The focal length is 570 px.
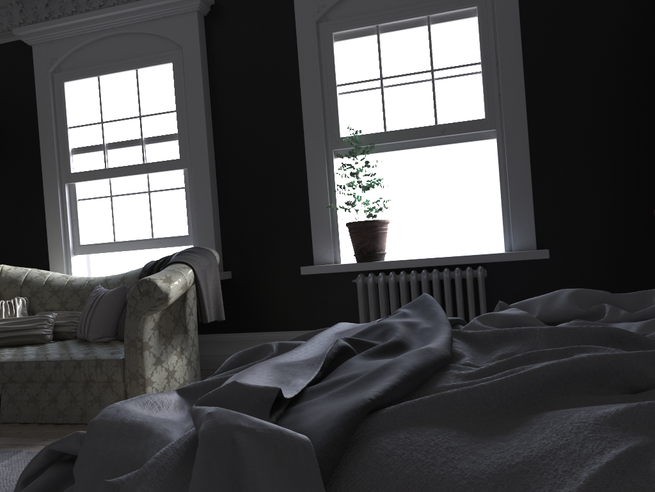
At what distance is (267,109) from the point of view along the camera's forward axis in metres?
5.19

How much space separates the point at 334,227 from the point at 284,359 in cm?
335

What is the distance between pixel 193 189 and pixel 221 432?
463cm

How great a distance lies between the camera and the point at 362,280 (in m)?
4.64

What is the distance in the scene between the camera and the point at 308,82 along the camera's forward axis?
194 inches

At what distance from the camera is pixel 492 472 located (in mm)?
880

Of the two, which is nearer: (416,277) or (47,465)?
(47,465)

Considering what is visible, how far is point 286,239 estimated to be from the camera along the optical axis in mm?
5175

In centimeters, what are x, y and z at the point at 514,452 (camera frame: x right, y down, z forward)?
(31, 32, 93)

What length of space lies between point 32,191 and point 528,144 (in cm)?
487

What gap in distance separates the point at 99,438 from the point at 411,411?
57 centimetres

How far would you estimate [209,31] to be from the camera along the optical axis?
5.32 meters

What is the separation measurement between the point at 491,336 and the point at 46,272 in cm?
467

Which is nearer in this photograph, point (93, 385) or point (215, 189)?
point (93, 385)

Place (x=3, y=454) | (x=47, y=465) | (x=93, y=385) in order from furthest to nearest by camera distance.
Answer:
1. (x=93, y=385)
2. (x=3, y=454)
3. (x=47, y=465)

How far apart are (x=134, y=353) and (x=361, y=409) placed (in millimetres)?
3016

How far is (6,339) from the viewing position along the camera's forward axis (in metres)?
4.54

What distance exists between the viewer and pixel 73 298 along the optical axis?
4978mm

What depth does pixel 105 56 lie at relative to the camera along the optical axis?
5524 millimetres

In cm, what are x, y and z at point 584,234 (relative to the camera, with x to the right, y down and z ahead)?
(204, -18, 451)

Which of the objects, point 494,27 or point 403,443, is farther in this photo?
point 494,27

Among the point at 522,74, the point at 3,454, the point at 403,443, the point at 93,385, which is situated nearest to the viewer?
the point at 403,443

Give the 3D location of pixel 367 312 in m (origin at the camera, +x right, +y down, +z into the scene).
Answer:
(0.34, 0.46, 4.79)
